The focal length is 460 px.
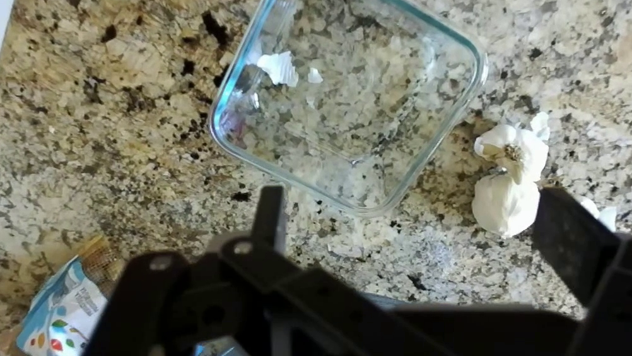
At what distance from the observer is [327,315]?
0.281 ft

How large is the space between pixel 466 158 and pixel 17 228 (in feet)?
1.486

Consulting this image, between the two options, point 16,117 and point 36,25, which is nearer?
point 36,25

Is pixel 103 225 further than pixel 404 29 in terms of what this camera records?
Yes

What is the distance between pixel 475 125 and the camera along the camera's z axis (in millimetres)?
405

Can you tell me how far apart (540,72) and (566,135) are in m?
0.065

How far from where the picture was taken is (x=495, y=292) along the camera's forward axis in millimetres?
485

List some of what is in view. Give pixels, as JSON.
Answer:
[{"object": "glass bowl", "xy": [480, 60]}]

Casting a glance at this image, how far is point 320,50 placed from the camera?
0.381 metres

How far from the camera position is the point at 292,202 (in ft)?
1.477

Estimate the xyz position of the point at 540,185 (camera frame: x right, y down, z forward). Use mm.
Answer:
(208, 7, 426)

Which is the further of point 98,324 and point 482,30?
point 482,30

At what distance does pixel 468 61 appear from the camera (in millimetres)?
376

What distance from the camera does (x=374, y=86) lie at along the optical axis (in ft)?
1.288

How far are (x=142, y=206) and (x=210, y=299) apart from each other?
0.378 meters

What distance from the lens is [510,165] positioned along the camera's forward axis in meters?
0.384

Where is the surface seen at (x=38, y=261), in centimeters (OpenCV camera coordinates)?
(-29.5, 8.8, 50.1)

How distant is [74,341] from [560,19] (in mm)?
521
